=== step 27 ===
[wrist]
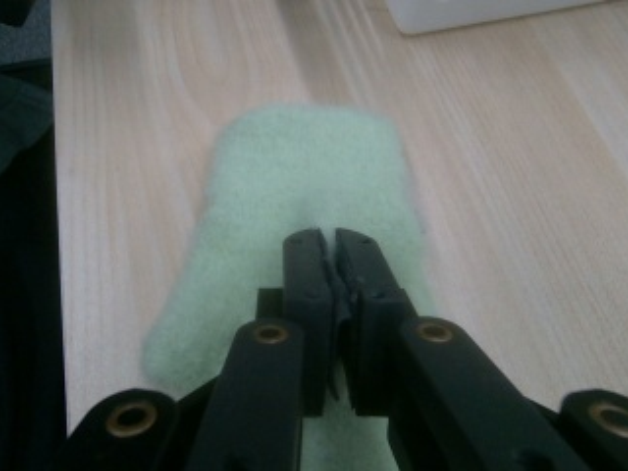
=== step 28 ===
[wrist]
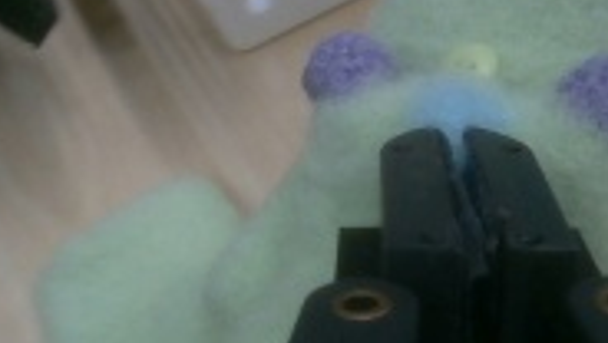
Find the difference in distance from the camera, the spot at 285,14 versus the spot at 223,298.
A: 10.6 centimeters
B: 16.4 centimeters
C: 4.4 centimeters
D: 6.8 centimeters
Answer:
D
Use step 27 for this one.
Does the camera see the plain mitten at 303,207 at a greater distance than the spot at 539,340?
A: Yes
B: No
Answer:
B
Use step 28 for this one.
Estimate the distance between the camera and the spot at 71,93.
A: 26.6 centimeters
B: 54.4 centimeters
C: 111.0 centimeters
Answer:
A
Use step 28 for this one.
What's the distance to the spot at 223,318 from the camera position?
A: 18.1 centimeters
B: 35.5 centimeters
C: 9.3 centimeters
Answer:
A
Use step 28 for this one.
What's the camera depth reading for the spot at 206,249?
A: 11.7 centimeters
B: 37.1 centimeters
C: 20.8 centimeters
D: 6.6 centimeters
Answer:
C
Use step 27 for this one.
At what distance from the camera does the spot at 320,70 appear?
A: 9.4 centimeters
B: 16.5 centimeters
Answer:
B
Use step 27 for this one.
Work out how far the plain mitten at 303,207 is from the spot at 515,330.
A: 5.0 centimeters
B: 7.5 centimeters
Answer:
B
